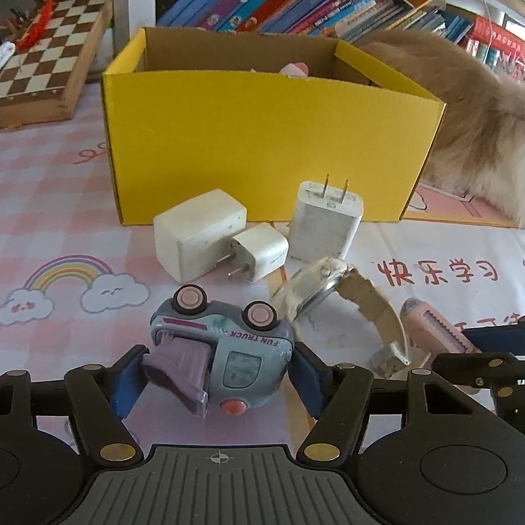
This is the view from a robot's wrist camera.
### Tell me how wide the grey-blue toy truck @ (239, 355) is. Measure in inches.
Around 2.1 inches.

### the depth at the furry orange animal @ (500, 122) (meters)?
Around 0.285 meters.

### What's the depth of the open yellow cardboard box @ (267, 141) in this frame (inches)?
Around 8.4 inches.

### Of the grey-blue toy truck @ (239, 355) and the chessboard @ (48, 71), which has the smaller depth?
The grey-blue toy truck.

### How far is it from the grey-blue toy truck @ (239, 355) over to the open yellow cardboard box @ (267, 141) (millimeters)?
Around 148 millimeters.

